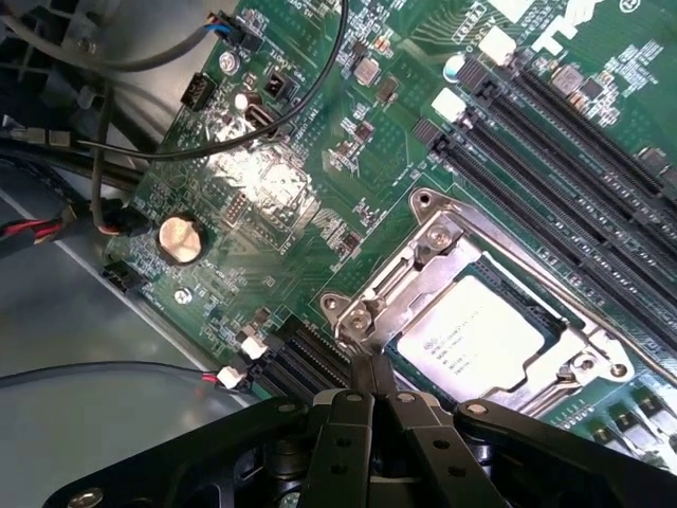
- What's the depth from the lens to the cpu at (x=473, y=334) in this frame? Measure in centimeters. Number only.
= 15.4
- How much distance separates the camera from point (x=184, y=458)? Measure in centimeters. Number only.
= 8.3
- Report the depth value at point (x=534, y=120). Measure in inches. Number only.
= 5.2
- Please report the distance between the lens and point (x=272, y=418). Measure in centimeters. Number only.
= 10.0
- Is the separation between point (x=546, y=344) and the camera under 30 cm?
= Yes
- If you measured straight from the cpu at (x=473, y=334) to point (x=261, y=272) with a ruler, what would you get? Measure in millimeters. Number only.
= 89
